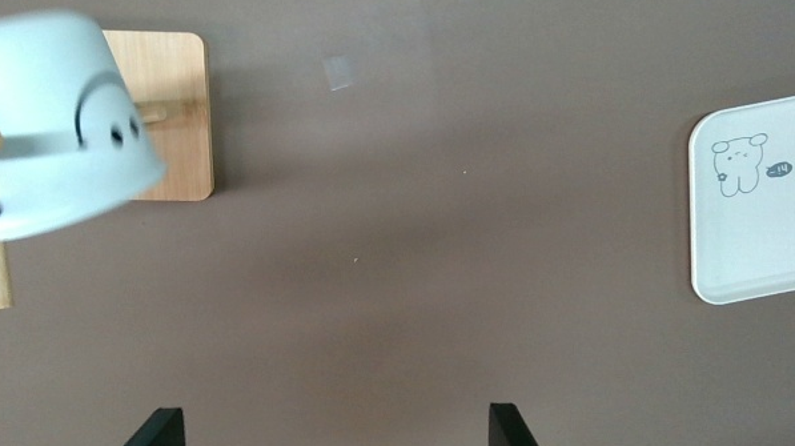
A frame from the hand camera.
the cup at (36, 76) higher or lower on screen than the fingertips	Higher.
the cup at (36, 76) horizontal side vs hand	Left.
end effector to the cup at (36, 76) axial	0.051 meters.
